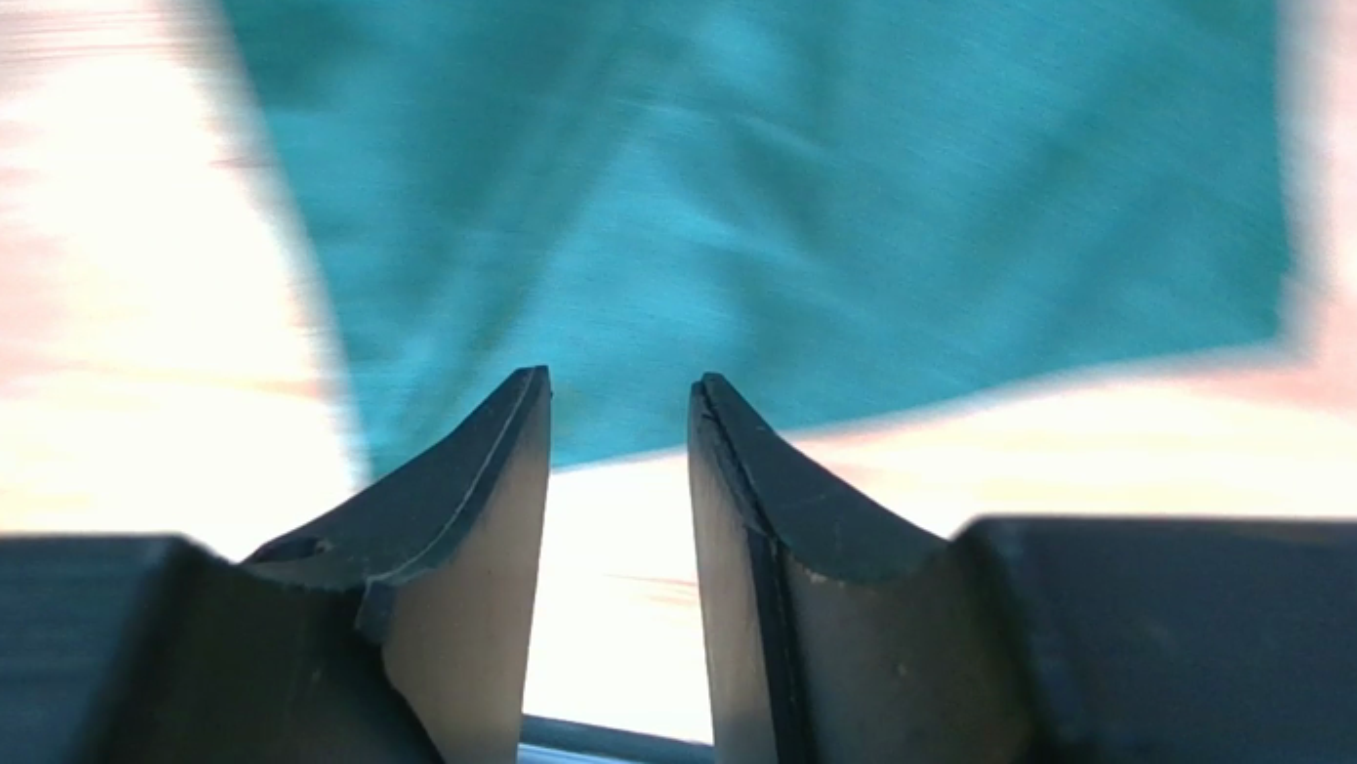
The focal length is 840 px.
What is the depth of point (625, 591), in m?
0.266
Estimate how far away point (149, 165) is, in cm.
24.3
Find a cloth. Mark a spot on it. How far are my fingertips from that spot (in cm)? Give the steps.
Where the fingertips would meet: pixel (614, 389), depth ≈ 14.9 cm
Cloth: pixel (776, 104), depth ≈ 19.8 cm
Forward = object depth - fingertip depth = 19.8 - 14.9 = 4.9 cm
Right of the fingertips ≈ 3.8 cm
Down from the fingertips ≈ -6.1 cm
Straight-line distance = √(forward² + right² + down²) = √(4.9² + 3.8² + (-6.1)²) = 8.7 cm
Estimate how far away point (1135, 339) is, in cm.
20.1
